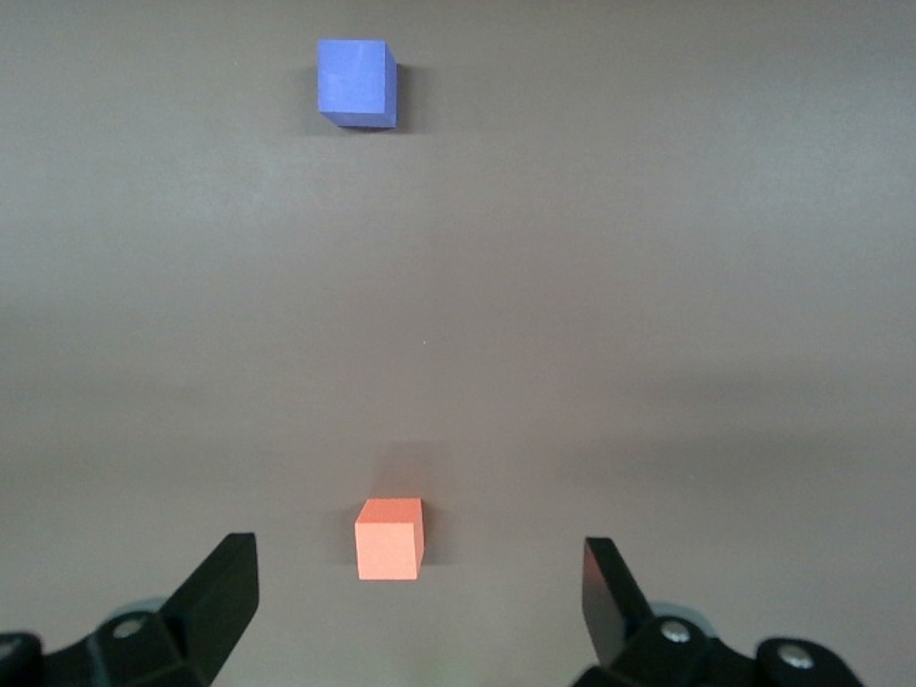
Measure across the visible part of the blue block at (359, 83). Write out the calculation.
Real size ≈ 6.9 cm
Edges: (318, 83), (395, 83)
Apparent size = 395 − 318 = 77 px
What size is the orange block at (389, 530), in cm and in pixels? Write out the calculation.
Real size ≈ 8.2 cm
Edges: (389, 498), (389, 578)
Apparent size = 578 − 498 = 80 px
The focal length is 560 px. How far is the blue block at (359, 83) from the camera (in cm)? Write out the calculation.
Depth = focal length × real size / apparent size = 560 × 6.9 / 77 = 50.2 cm
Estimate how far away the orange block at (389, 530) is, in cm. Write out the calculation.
Depth = focal length × real size / apparent size = 560 × 8.2 / 80 = 57.4 cm
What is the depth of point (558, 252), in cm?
56.0
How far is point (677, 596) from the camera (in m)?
0.619
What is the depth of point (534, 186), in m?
0.550
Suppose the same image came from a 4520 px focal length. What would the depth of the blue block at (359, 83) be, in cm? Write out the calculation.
Depth = focal length × real size / apparent size = 4520 × 6.9 / 77 = 405.0 cm
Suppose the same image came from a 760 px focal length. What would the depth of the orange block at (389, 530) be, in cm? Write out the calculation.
Depth = focal length × real size / apparent size = 760 × 8.2 / 80 = 77.9 cm
